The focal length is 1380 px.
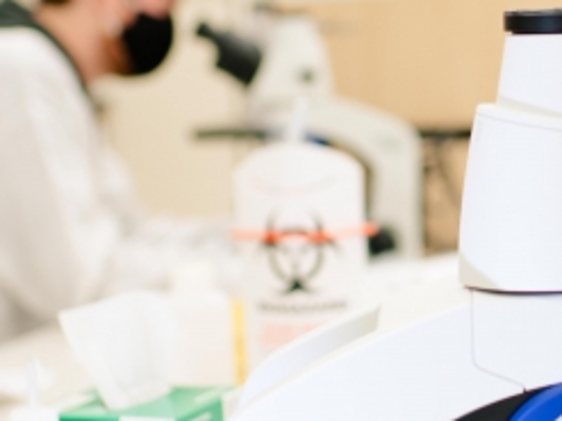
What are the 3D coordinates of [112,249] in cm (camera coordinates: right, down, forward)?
(-27, 6, 236)

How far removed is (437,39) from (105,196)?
675 millimetres

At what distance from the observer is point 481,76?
101 inches

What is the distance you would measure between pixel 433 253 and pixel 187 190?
241 cm

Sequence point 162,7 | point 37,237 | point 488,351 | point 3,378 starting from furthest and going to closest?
point 162,7 → point 37,237 → point 3,378 → point 488,351

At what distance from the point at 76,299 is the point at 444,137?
722 mm

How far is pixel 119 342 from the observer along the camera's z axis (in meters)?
1.03

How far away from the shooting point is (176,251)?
234 cm

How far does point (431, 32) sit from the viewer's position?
2592mm

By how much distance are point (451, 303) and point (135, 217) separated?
202 cm

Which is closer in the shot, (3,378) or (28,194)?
(3,378)

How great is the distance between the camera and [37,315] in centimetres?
241

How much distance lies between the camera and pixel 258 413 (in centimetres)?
69

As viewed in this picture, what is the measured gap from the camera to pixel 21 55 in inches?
95.1

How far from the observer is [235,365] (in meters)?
1.40

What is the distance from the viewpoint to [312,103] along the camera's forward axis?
7.15 ft

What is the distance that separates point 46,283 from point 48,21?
0.66 meters

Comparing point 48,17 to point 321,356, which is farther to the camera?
point 48,17

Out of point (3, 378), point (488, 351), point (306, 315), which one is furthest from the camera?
point (3, 378)

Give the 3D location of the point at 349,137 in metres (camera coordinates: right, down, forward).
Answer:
(0.11, -0.11, 2.19)

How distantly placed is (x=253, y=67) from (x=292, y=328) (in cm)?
97

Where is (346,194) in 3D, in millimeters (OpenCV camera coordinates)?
(67, -16, 1410)

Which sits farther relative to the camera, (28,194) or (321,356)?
(28,194)
